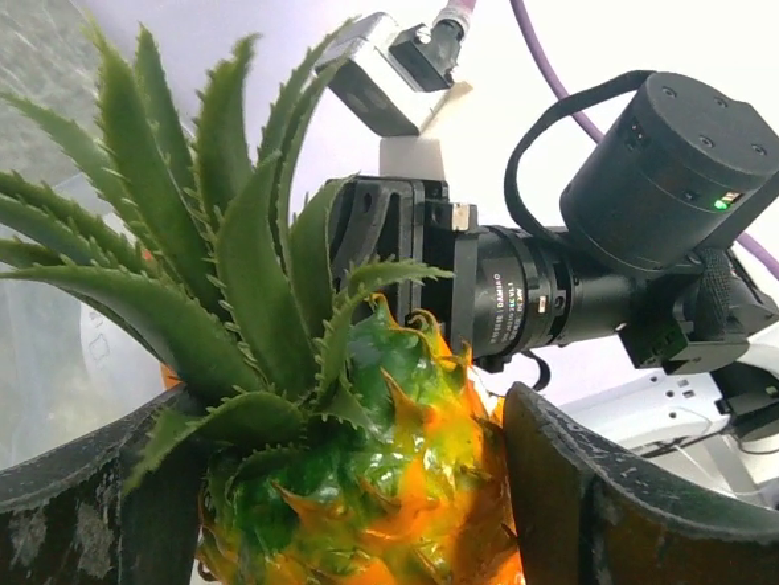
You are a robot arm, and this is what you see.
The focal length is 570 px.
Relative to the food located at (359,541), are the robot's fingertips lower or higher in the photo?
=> higher
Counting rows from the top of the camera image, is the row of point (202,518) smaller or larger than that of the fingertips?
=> larger
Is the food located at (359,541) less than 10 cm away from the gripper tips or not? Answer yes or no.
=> yes
